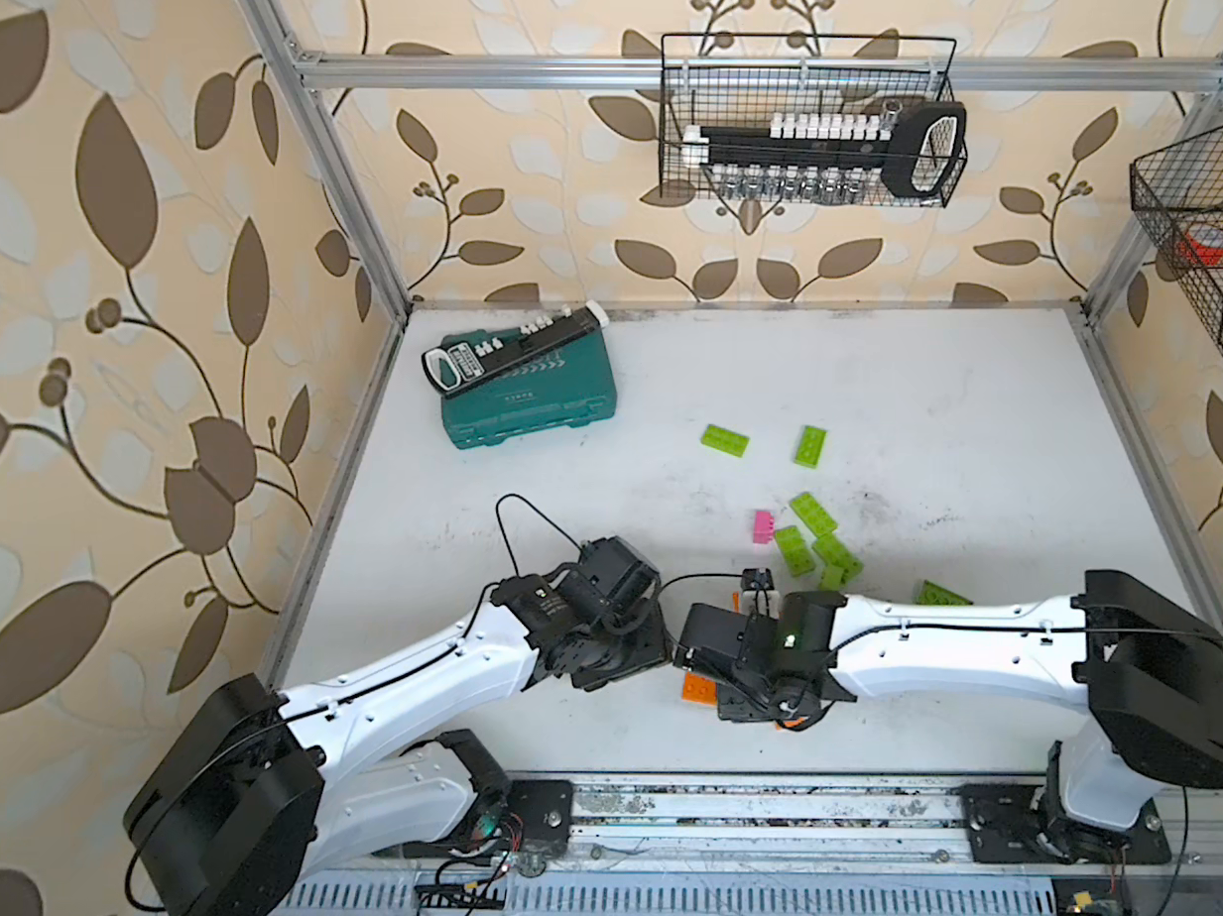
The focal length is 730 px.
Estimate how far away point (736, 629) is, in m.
0.62
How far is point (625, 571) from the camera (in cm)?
65.8
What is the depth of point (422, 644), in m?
0.53
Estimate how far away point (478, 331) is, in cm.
112.4
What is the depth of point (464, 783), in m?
0.63
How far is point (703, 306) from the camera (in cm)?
125.8
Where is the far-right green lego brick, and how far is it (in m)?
(809, 450), 1.047 m
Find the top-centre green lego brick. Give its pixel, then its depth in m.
(807, 508), 0.993 m
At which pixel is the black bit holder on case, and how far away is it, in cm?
(446, 365), 107.1 cm
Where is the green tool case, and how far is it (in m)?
(549, 371), 1.079 m
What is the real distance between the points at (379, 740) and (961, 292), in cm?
108.3
